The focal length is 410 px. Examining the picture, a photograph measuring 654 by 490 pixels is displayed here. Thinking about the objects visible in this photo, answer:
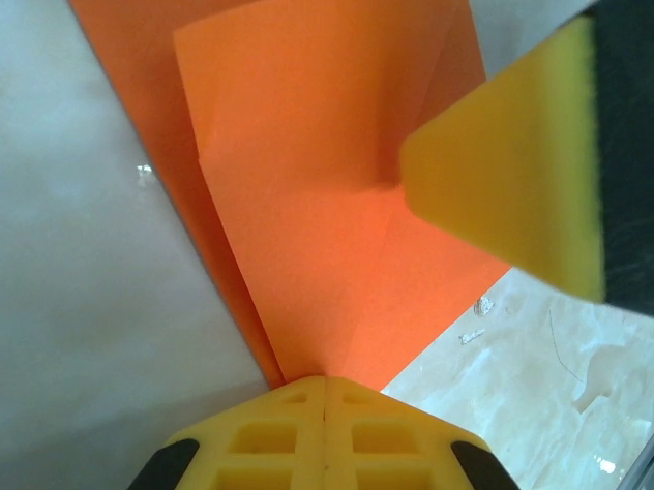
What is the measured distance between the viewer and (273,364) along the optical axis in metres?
0.088

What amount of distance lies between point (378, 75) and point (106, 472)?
0.099m

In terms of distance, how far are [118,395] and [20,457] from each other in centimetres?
1.6

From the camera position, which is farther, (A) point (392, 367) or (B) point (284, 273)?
(A) point (392, 367)

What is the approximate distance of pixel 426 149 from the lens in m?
0.074

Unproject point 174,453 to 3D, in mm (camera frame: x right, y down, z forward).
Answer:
(-23, 31, 59)

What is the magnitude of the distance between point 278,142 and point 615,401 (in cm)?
21.0

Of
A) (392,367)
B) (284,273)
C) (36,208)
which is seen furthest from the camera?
(392,367)

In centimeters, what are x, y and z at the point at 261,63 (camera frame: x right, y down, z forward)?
(-1.3, -3.5, 7.9)

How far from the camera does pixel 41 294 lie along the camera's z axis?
0.208ft

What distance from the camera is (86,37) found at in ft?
0.208

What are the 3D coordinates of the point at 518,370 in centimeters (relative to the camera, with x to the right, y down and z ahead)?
(6.8, 4.5, 14.4)

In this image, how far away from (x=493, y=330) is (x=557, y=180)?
9.5cm

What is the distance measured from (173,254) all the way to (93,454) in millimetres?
38

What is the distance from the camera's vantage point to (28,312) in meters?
0.063

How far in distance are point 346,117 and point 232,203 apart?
0.033m

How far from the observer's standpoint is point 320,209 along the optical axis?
9.0 centimetres

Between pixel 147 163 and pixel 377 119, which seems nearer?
pixel 147 163

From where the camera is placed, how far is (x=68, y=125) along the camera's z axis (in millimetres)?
63

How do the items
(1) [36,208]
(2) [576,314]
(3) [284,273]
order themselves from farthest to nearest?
(2) [576,314]
(3) [284,273]
(1) [36,208]

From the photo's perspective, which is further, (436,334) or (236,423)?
(436,334)

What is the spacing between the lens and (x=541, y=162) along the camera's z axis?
1.97 inches

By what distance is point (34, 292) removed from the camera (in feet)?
0.206
